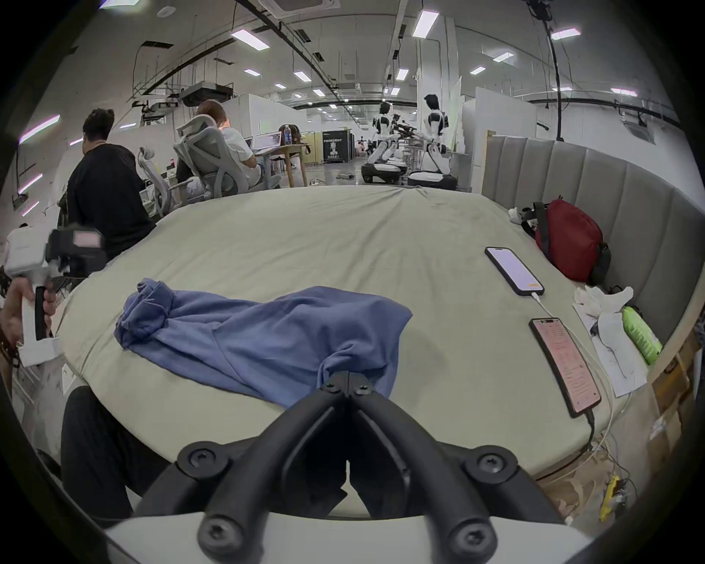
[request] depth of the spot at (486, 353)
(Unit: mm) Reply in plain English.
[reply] About 212 millimeters.
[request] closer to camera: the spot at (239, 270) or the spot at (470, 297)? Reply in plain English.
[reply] The spot at (470, 297), it seems.
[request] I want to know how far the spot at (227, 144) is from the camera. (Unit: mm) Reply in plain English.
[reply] About 912 millimeters from the camera.
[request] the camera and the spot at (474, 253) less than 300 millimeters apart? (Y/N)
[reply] N
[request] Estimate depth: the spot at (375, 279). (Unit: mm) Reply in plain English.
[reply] Its depth is about 339 millimeters.
